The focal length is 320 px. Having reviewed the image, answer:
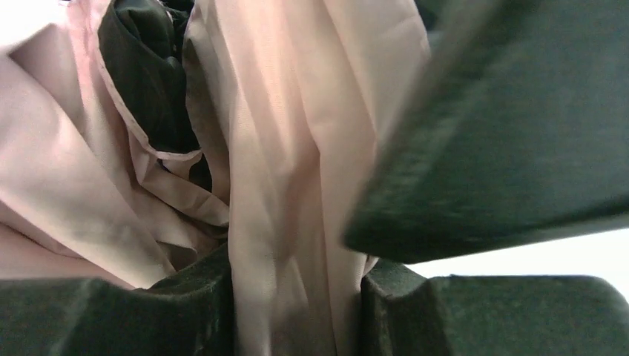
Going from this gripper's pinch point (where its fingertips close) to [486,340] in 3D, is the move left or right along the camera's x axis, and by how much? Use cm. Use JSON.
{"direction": "right", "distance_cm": 2.1}

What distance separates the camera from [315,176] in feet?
0.297

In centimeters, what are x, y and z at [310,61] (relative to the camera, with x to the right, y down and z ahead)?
(-0.2, -3.1, 8.5)

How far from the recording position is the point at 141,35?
0.387ft

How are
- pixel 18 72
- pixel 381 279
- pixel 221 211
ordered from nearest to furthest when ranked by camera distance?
pixel 381 279 → pixel 18 72 → pixel 221 211

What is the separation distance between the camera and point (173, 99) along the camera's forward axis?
0.118 metres

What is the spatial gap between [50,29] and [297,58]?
84mm

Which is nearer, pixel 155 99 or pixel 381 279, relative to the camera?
pixel 381 279

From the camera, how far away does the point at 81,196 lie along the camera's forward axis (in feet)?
0.355

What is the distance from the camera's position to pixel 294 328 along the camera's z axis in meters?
0.088

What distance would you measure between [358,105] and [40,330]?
0.074 metres

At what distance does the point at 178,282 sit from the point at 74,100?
8.1 centimetres

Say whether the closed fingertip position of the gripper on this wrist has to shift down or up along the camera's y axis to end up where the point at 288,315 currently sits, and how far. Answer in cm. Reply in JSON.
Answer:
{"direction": "down", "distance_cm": 1.8}

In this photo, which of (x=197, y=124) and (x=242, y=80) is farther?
(x=197, y=124)

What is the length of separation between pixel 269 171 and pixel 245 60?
1.18 inches

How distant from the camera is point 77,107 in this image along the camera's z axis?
0.362 feet

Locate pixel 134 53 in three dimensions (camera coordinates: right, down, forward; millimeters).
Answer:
(-63, -44, 110)

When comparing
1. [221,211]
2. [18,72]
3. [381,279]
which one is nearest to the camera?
[381,279]

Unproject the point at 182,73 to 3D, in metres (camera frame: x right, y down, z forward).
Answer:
(-0.050, -0.040, 0.119)

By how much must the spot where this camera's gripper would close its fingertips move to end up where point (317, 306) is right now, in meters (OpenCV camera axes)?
(0.006, 0.016, -0.060)

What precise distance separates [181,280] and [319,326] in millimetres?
40

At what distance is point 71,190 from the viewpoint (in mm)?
106

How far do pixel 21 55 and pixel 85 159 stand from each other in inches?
1.39

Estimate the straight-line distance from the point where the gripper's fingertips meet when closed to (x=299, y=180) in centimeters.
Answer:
6.4

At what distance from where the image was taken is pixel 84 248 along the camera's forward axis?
10.7 cm

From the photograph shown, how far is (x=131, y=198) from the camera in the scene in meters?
0.123

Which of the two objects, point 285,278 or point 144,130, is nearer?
point 285,278
